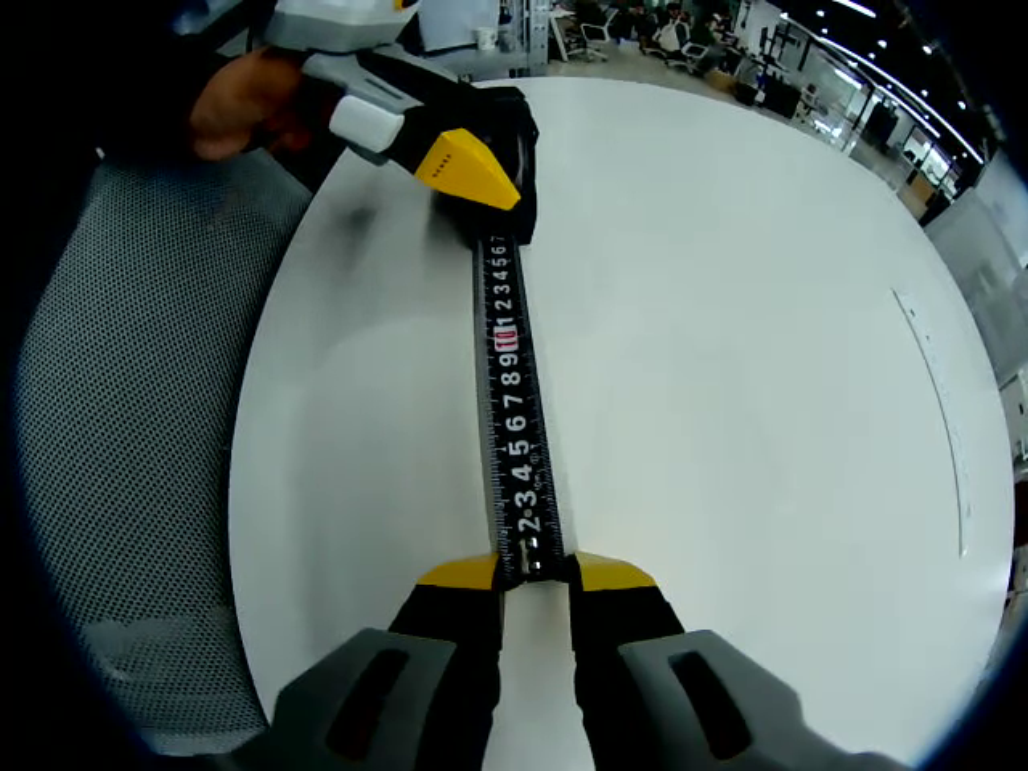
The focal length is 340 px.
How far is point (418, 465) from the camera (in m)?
0.142
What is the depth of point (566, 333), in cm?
16.4
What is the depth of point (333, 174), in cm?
25.0
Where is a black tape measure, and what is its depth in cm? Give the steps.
Location: (516, 450)
Edge pixels: (481, 413), (542, 405)
Size in the image = √((542 − 481)² + (413 − 405)²) = 62 px
True size ≈ 2.3 cm
Depth = focal length × true size / size in the image = 340 × 2.3 / 62 = 12.6 cm
